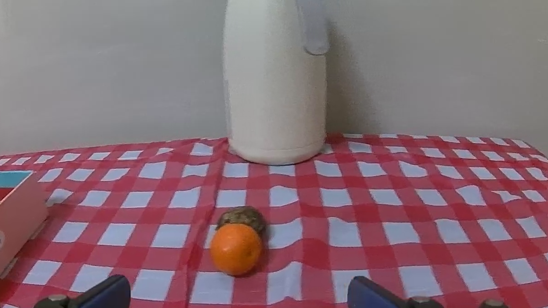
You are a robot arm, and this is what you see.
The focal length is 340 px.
Query: If the jug located at x=275, y=24 rested centered on top of the orange located at x=235, y=250, would it hide the orange located at x=235, y=250 from a camera looking straight down?
Result: Yes.
Query: Would you advise leaving a bigger empty area for the orange located at x=235, y=250 than for the jug located at x=275, y=24 on a desk?
Result: No.
Query: If the photo were a map with north at the top, would the orange located at x=235, y=250 be north of the jug located at x=275, y=24?
Result: No.
